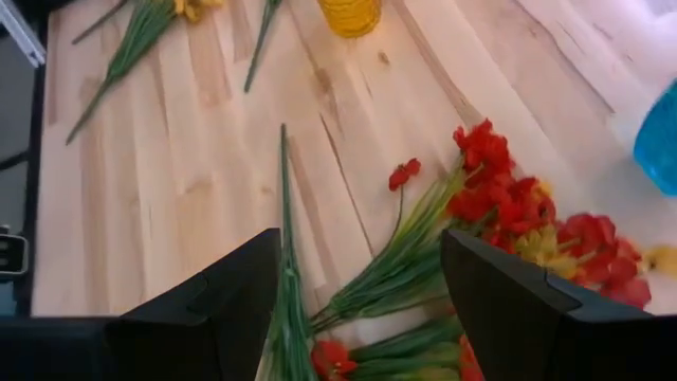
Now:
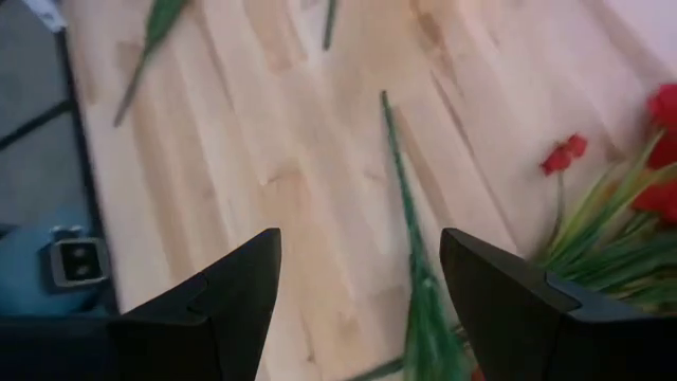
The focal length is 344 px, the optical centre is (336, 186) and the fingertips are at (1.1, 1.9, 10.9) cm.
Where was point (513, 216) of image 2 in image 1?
[367, 221]
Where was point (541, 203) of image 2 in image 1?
[389, 212]
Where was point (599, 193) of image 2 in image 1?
[424, 203]
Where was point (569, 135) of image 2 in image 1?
[409, 160]
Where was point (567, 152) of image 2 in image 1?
[406, 172]
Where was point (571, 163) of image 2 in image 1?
[408, 180]
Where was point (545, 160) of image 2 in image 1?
[390, 178]
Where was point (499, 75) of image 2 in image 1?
[369, 117]
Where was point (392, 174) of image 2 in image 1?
[280, 188]
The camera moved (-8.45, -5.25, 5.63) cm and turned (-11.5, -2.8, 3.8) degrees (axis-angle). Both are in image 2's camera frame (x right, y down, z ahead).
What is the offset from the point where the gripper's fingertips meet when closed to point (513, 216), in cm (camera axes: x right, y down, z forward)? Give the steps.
Same point in image 1: (367, 221)
Lens distortion: small
With the camera's turn undone = (367, 221) rotated by (11.5, 2.8, -3.8) degrees = (384, 149)
Parallax in x = 384 − 513 = -129 px
Pixels from centre = 384 − 336 = 48 px
Depth = (focal length × move right − pixels from centre × move ahead) ÷ parallax = (344 × (-8.45) − 48 × 5.63) ÷ (-129) = (-2906.8 − 270.24) ÷ (-129) = -3177.04 ÷ (-129) = 24.6 cm
Right of the camera = (x − centre x) × depth ÷ focal length = (513 − 336) × 24.6 ÷ 344 = 12.7 cm
Down from the camera = (y − centre y) × depth ÷ focal length = (216 − 186) × 24.6 ÷ 344 = 2.1 cm
Offset = (right, down, depth) − fingertips = (12.7, 2.1, 24.6) − (1.1, 1.9, 10.9) = (11.6, 0.2, 13.7) cm
Between the fingers? no
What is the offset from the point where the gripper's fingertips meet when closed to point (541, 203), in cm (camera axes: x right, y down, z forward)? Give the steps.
Same point in image 1: (389, 212)
Lens distortion: small
With the camera's turn undone = (389, 212) rotated by (11.5, 2.8, -3.8) degrees = (406, 138)
Parallax in x = 406 − 541 = -135 px
Pixels from centre = 406 − 336 = 70 px
Depth = (focal length × move right − pixels from centre × move ahead) ÷ parallax = (344 × (-8.45) − 70 × 5.63) ÷ (-135) = (-2906.8 − 394.1) ÷ (-135) = -3300.9 ÷ (-135) = 24.5 cm
Right of the camera ≈ 14.8 cm
Down from the camera ≈ 1.2 cm
Offset = (right, down, depth) − fingertips = (14.8, 1.2, 24.5) − (1.1, 1.9, 10.9) = (13.7, -0.7, 13.6) cm
Between the fingers? no
